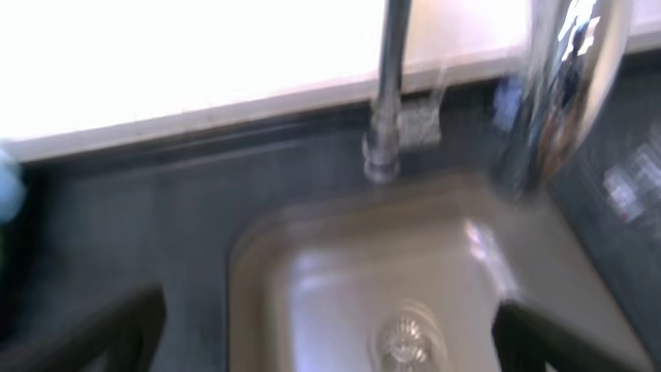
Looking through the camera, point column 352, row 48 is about 44 centimetres away.
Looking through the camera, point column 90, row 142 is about 46 centimetres away.
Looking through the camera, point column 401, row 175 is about 47 centimetres away.
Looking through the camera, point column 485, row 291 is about 39 centimetres away.
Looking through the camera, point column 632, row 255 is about 39 centimetres away.
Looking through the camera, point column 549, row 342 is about 7 centimetres away.
